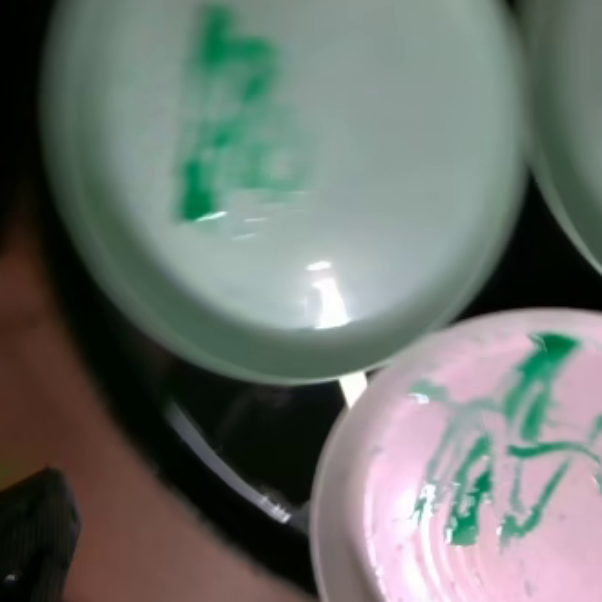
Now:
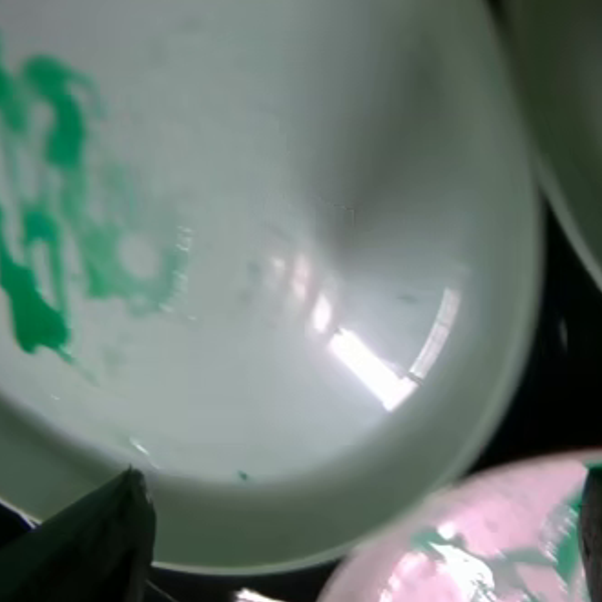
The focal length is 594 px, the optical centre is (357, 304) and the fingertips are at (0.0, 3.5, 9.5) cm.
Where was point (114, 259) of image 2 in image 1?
[263, 164]
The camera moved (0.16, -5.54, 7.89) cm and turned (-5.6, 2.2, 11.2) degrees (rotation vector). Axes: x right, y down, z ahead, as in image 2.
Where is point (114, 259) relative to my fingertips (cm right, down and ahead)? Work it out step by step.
In image 1: (263, 164)
Lens distortion: small
Without the rotation = (263, 164) rotated by (5.6, -2.2, -11.2) degrees = (205, 124)
Disparity in y = 124 - 259 = -135 px
Pixels from centre = 124 - 304 = -180 px
Depth = (focal length · move down - pixels from centre · move ahead) / disparity = (594 · (-5.54) - (-180) · 7.89) / (-135) = (-3290.76 - (-1420.2)) / (-135) = -1870.56 / (-135) = 13.9 cm
Right of the camera = (x - centre x) · depth / focal length = (114 - 357) · 13.9 / 594 = -5.7 cm
Down from the camera = (y - centre y) · depth / focal length = (259 - 304) · 13.9 / 594 = -1.1 cm
From the fingertips = (right, down, depth) - fingertips = (-5.7, -1.1, 13.9) - (0.0, 3.5, 9.5) = (-5.7, -4.6, 4.4) cm
Would closing now pinch that exact spot? no
